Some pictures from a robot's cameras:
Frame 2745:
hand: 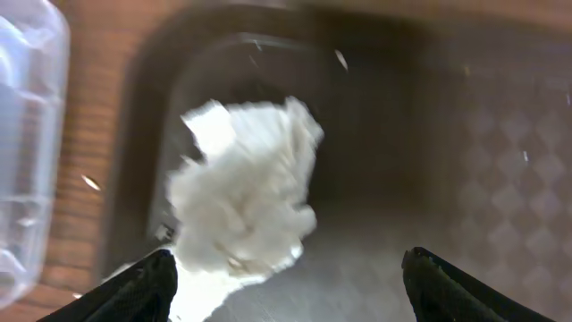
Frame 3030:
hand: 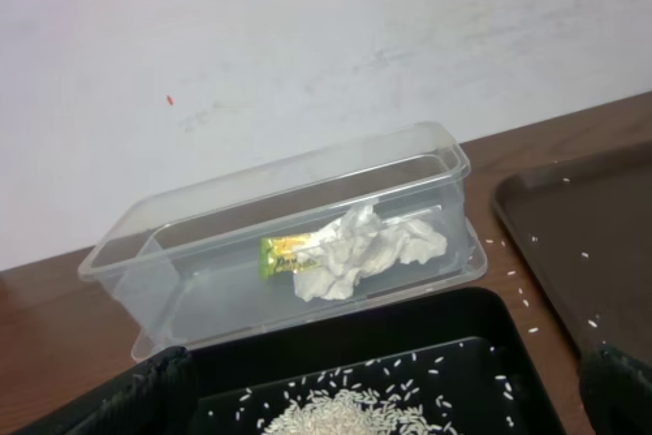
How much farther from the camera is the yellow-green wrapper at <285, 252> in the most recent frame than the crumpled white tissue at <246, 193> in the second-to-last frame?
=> 0.252m
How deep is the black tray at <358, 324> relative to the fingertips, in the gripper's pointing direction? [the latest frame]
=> 0.169m
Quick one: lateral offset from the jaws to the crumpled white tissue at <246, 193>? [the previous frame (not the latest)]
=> 0.013m to the left
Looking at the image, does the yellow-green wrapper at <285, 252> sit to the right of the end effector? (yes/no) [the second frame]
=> No
